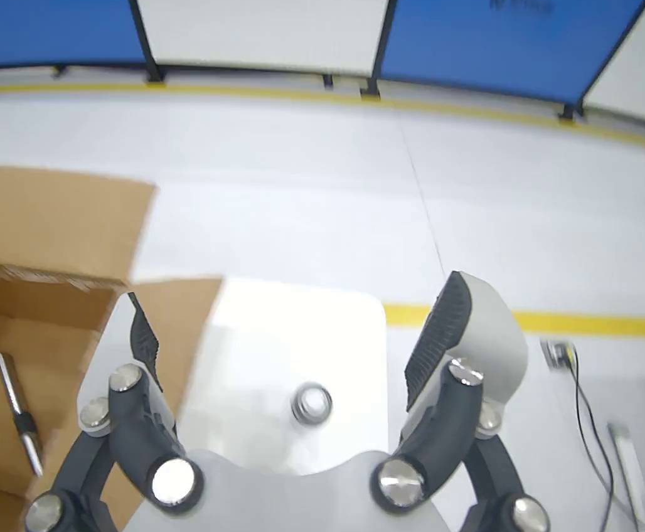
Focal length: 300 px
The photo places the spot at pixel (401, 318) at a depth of 1.13 m.
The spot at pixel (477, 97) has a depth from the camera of 2.17 m.
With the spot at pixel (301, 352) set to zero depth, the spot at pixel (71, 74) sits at 1.37 m.
